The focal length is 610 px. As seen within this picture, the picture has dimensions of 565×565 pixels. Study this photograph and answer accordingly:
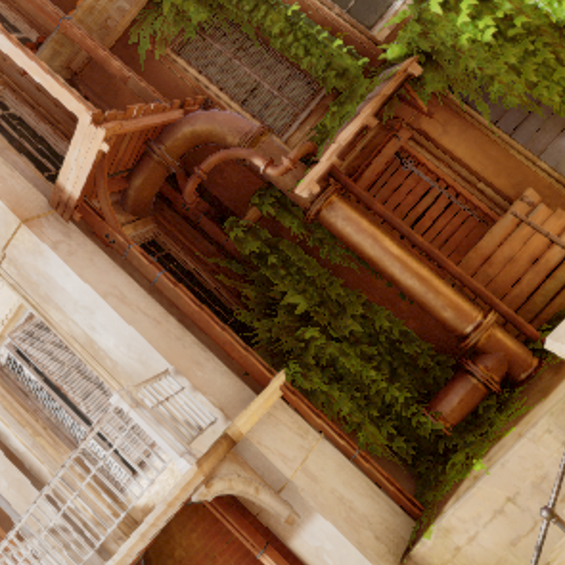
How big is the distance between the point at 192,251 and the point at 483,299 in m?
4.56

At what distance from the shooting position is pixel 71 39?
31.8 feet

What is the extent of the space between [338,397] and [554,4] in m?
6.51

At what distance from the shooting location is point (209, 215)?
10072mm

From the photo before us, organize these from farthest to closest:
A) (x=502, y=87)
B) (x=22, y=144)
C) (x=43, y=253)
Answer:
(x=22, y=144)
(x=502, y=87)
(x=43, y=253)

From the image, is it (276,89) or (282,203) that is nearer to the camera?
(282,203)

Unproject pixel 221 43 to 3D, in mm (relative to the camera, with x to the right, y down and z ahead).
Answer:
(-1087, -4123, 10484)

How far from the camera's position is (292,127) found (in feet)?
33.6

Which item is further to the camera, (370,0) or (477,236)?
(370,0)

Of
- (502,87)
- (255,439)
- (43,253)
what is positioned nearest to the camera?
(255,439)

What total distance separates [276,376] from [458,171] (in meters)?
4.36

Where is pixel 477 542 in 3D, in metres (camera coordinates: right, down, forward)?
(2.13, 2.88, 6.97)

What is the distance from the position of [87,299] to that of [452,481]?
16.9 ft

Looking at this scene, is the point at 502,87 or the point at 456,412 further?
the point at 502,87

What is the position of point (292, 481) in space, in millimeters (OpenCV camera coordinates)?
(87, 2312, 7150)

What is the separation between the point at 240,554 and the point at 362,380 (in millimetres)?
2790

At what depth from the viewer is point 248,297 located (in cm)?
985

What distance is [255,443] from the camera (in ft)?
23.8

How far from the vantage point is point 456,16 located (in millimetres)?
9416

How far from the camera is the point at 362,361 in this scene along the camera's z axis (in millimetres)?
8909

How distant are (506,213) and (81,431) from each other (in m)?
7.00

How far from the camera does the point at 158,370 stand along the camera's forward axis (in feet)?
25.1

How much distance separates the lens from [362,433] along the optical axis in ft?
27.3
